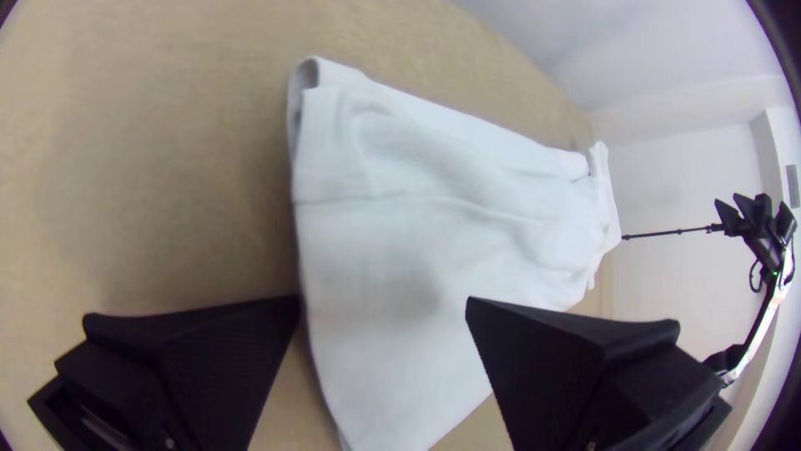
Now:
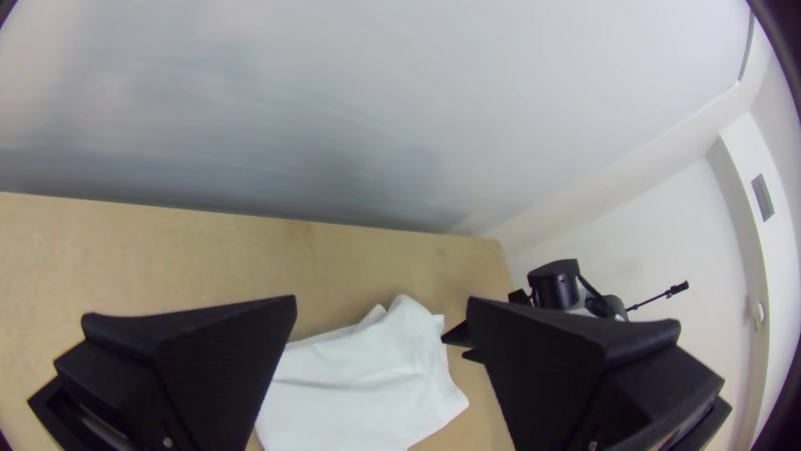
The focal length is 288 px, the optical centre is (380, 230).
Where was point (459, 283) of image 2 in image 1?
[585, 136]
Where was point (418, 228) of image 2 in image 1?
hidden
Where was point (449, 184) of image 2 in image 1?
[570, 46]
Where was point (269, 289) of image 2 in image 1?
[495, 61]
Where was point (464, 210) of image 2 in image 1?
[562, 81]
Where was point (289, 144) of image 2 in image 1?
out of view
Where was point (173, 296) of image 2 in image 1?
[404, 18]
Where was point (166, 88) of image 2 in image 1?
out of view
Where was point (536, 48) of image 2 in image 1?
out of view
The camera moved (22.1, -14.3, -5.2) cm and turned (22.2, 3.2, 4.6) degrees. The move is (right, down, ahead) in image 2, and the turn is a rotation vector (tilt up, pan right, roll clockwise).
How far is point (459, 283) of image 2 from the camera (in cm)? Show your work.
Match in image 1: (585, 136)
Lens distortion: too large to triangulate
Depth ≈ 57.9 cm
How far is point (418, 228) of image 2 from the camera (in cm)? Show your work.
Match in image 1: hidden, so can't triangulate
Depth ≈ 90.7 cm
